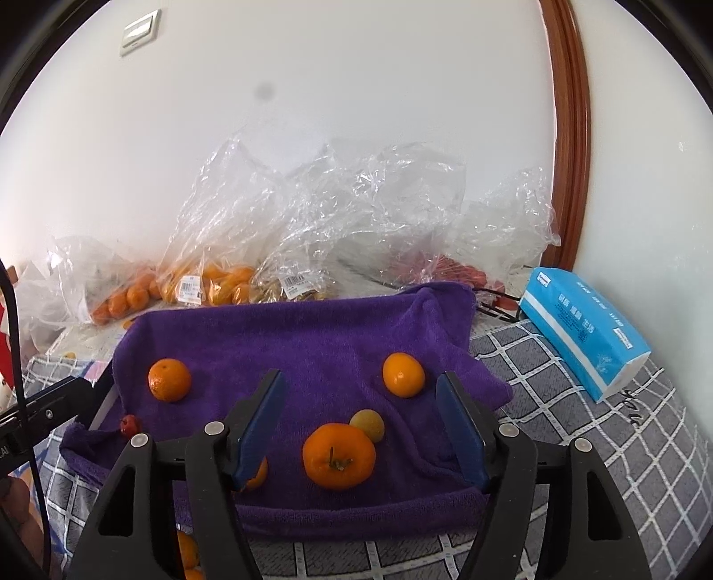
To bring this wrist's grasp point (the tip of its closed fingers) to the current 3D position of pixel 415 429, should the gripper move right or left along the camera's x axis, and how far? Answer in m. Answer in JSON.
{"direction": "right", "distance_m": 0.037}

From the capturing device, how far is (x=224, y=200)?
1.019 feet

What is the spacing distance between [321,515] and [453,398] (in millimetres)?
87

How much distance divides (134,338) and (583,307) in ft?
1.49

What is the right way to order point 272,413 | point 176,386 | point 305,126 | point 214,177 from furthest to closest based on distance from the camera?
point 305,126, point 214,177, point 176,386, point 272,413

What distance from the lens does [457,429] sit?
8.4 centimetres

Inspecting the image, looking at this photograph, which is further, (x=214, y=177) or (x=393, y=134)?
(x=393, y=134)

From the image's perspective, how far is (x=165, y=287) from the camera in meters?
0.33

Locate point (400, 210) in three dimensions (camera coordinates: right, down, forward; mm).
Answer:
(37, -90, 254)

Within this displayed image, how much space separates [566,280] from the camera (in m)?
0.23

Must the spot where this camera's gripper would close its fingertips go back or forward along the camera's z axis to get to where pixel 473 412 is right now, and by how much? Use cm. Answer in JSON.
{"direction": "back", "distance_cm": 4.9}

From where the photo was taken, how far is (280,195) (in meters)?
0.33

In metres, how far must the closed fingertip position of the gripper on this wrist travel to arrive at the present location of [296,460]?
0.09

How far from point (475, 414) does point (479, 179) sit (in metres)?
0.43

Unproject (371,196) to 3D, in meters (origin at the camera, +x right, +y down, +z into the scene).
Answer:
(0.008, -0.085, 0.206)

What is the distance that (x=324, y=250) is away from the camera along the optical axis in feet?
0.97

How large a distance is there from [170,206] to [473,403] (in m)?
0.48

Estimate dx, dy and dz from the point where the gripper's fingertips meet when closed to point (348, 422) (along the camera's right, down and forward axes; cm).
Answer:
(-1.1, 4.9, 5.6)

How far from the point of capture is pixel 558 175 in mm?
383

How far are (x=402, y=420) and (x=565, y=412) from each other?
0.14m

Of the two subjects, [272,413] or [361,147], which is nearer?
[272,413]

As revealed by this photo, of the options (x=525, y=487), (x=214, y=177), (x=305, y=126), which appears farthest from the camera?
(x=305, y=126)

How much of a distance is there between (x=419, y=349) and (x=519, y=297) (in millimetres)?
186

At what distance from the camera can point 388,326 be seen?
271 millimetres

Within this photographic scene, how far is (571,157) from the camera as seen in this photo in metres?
0.34

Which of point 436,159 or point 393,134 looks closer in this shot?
point 436,159

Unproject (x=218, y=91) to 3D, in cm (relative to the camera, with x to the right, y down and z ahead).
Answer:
(-21.7, -32.1, 27.8)
